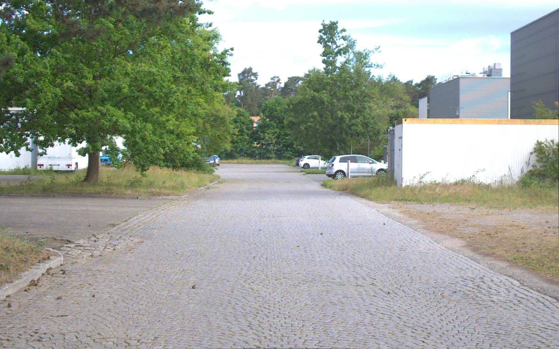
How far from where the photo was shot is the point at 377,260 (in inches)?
561

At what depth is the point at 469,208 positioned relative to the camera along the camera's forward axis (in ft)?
90.4

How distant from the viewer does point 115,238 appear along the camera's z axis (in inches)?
667

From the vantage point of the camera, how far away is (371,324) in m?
8.92

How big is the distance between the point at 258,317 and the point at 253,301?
944 mm

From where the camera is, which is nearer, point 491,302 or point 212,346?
point 212,346

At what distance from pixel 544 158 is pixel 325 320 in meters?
28.3

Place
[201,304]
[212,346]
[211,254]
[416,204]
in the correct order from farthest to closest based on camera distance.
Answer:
[416,204] > [211,254] > [201,304] > [212,346]

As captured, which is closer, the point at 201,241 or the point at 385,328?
the point at 385,328

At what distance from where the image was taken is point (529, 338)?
331 inches

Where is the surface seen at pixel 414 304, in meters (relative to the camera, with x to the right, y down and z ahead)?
(1.41, 1.36, 10.24)

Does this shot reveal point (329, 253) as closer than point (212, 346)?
No

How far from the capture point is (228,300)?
1032 centimetres

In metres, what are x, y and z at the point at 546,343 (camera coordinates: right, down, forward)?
(2.22, 1.42, 8.23)

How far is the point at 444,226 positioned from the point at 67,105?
18.7 meters

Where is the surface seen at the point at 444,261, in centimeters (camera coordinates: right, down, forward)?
(239, 129, 1426)

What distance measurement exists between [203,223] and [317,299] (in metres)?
11.6

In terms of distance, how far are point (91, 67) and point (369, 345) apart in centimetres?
2753

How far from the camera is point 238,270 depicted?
1313cm

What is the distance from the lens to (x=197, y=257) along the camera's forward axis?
14.7 meters

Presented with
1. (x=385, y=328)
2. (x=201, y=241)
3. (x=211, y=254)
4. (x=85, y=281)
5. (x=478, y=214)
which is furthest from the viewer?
(x=478, y=214)

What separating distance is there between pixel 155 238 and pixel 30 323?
9.00 m

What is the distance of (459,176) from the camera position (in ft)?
118
